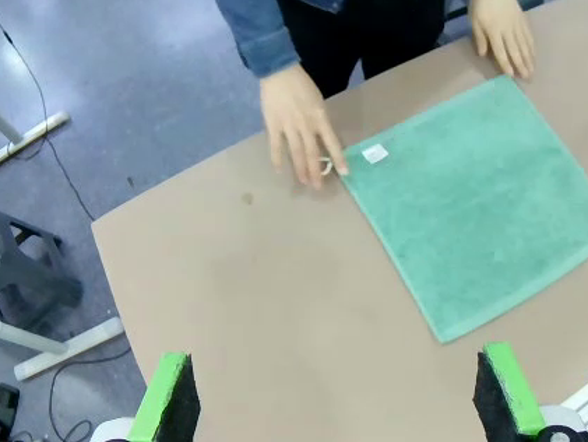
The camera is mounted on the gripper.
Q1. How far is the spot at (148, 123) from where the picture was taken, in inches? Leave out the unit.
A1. 79.0

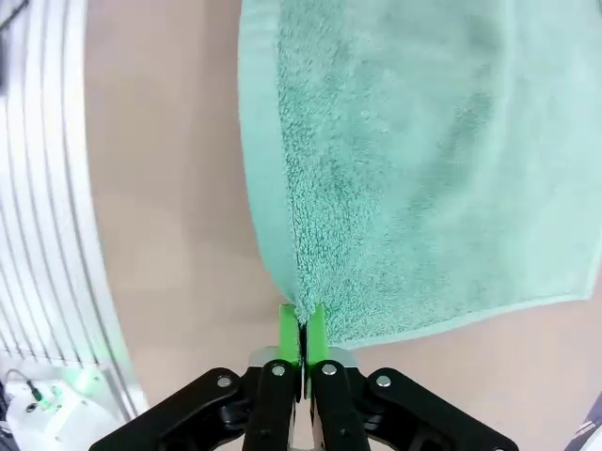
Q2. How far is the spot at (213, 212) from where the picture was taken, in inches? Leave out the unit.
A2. 7.6

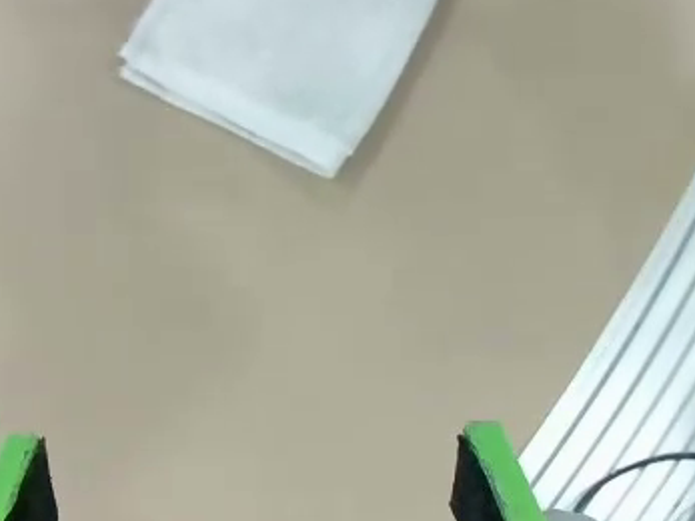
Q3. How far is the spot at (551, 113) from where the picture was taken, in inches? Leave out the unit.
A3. 19.6

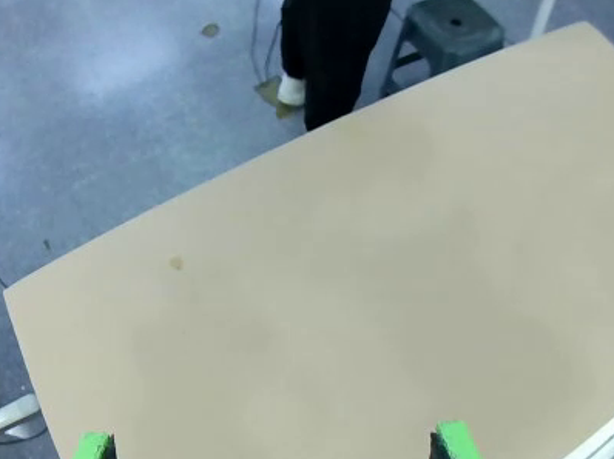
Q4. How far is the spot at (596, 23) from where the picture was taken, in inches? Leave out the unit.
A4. 90.2

